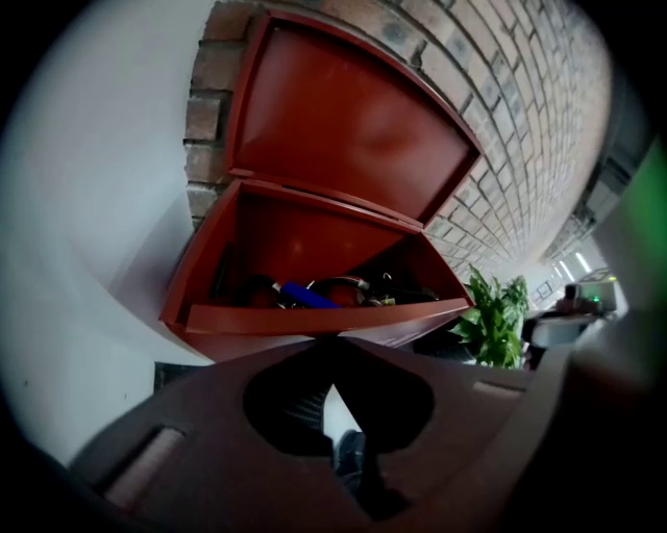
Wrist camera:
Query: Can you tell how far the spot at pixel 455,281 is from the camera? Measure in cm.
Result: I'd say 21.6 centimetres.
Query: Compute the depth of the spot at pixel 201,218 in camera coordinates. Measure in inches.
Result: I'd estimate 8.2 inches.
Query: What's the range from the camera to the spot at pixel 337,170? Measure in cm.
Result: Roughly 19.4 centimetres from the viewpoint.
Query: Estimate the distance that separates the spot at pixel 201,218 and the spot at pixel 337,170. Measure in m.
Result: The distance is about 0.228 metres.
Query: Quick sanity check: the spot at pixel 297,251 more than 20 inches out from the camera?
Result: no
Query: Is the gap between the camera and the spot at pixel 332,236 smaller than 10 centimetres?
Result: no
